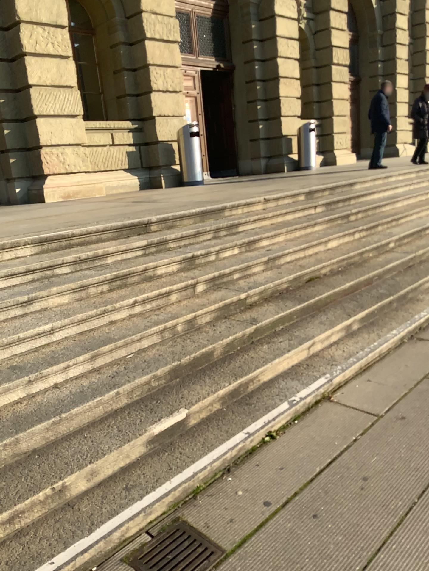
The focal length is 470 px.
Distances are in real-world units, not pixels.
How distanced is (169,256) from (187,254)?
198 mm

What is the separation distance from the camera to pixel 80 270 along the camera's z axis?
12.1 ft

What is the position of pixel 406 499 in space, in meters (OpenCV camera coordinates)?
(0.88, 1.00, 2.13)

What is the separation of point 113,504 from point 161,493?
0.70ft

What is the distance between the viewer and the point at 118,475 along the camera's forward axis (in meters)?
2.30

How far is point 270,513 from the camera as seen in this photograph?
2.13 metres

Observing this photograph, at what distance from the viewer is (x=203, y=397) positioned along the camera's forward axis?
9.14 feet

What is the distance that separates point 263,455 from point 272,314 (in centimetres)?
136

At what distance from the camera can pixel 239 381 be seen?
117 inches

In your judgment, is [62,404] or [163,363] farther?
[163,363]

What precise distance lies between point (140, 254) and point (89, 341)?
130 centimetres

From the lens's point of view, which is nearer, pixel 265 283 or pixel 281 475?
pixel 281 475

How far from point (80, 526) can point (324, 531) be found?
103cm

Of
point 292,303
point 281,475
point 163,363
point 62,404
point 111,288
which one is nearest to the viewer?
point 281,475

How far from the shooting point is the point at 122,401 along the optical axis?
8.75 feet

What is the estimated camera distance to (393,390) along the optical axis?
313 cm

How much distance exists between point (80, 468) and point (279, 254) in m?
3.09

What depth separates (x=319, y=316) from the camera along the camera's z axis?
386cm

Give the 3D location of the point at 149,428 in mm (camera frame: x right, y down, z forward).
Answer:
(-334, 781, 2463)

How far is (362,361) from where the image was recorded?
336 cm

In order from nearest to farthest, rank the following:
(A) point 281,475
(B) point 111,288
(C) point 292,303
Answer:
(A) point 281,475
(B) point 111,288
(C) point 292,303

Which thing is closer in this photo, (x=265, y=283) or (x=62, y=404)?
(x=62, y=404)

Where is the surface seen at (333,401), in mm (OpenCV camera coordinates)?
(772, 791, 3041)
